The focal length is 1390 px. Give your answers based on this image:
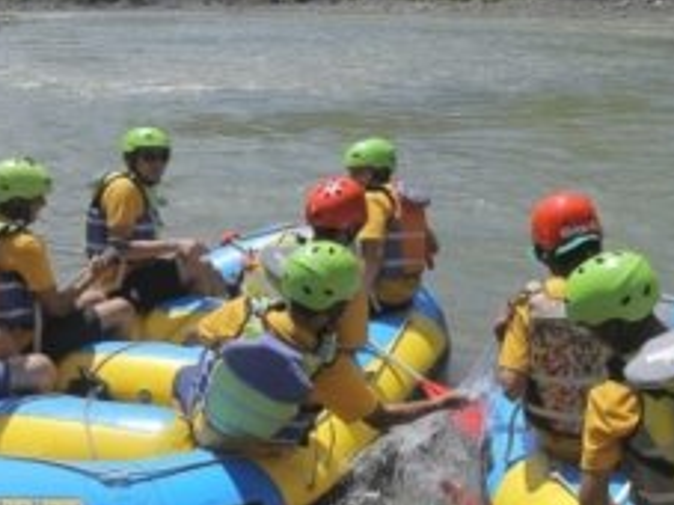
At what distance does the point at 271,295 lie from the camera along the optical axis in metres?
8.99

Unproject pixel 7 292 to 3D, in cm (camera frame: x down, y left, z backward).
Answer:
(19, 155, -680)

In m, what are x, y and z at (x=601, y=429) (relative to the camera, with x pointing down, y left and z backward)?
(0.56, -0.83, -4.31)

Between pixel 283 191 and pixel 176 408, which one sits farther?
pixel 283 191

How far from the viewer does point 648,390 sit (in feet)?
13.6

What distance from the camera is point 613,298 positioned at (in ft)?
14.3

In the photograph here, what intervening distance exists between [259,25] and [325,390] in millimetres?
43851

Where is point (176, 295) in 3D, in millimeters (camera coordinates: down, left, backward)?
(249, 898, -8067)

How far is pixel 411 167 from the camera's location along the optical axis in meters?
16.2

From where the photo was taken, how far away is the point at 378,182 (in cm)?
805

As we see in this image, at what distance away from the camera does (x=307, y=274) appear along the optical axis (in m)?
5.22

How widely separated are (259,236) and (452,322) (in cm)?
153

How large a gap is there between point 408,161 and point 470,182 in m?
1.61

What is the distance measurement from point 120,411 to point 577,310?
2469mm

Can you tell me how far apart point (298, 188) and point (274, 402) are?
977 cm

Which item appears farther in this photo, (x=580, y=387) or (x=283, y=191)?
(x=283, y=191)

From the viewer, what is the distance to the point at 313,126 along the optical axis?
19923 millimetres

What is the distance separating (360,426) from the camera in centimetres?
620

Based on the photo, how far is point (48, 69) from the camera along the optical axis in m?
29.3

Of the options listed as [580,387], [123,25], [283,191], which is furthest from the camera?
[123,25]

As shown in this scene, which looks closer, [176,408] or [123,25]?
[176,408]

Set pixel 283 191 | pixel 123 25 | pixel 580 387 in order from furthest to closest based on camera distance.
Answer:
1. pixel 123 25
2. pixel 283 191
3. pixel 580 387

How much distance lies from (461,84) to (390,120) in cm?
501
